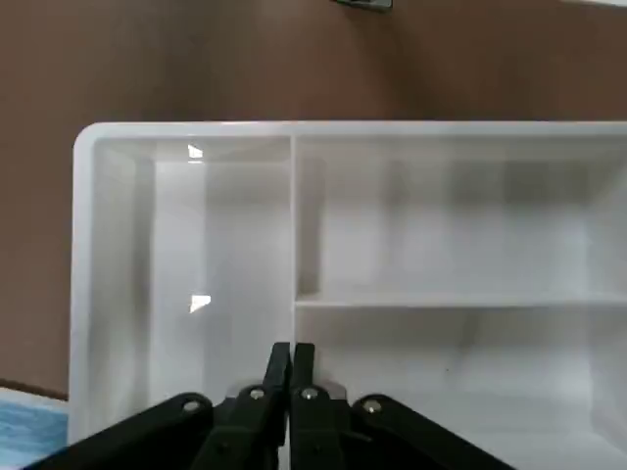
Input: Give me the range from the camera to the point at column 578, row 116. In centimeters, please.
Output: Roughly 41.7 centimeters.
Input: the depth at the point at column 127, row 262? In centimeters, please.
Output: Roughly 18.6 centimeters.
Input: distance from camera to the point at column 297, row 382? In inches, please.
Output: Roughly 4.7 inches.
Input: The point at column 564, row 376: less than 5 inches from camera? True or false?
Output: False.
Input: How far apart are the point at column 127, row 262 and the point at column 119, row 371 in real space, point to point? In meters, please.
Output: Roughly 0.052 meters.
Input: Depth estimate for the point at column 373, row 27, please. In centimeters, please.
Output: Roughly 38.8 centimeters.
